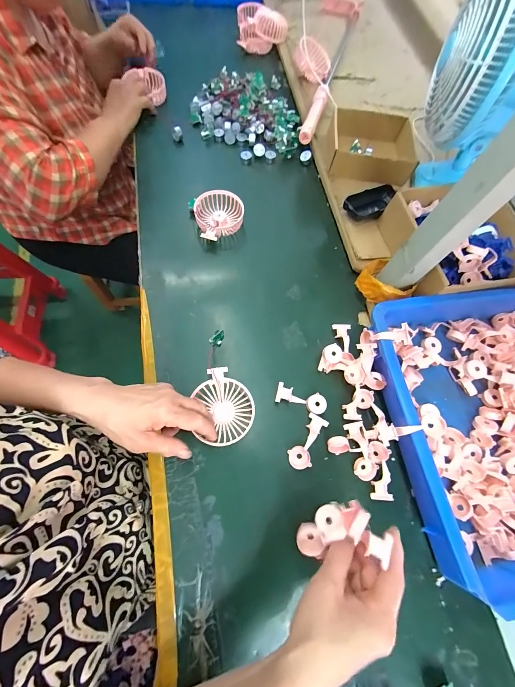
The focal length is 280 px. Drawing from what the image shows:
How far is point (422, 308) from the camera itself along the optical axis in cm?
42.4

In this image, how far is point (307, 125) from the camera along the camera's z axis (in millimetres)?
566

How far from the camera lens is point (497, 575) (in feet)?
1.081

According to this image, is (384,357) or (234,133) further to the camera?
(234,133)

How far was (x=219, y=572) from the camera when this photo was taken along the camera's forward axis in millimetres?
340

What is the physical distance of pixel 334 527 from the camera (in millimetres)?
291

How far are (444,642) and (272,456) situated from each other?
28.8cm

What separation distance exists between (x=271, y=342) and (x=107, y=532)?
0.318 meters

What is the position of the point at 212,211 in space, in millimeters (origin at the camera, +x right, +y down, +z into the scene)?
(-84, -249, 525)

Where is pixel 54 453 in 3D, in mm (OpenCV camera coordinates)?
(-187, 102, 257)

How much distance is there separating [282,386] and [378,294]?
211 mm

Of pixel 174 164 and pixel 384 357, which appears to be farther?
pixel 174 164

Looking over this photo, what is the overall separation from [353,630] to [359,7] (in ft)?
4.281

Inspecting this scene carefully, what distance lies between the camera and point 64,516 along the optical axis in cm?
24.6

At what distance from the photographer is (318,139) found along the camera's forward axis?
23.41 inches

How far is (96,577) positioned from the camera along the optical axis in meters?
0.266

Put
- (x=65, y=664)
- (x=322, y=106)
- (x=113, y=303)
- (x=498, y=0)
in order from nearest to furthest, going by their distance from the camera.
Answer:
(x=65, y=664)
(x=498, y=0)
(x=322, y=106)
(x=113, y=303)

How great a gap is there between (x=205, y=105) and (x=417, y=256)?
1.894 ft

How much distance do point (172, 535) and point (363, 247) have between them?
20.91 inches

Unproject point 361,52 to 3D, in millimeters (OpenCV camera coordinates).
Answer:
(277, -774, 739)

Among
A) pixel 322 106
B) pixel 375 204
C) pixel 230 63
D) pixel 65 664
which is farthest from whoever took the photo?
pixel 230 63

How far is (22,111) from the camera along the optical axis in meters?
0.456

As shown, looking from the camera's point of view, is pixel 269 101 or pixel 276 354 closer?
pixel 276 354
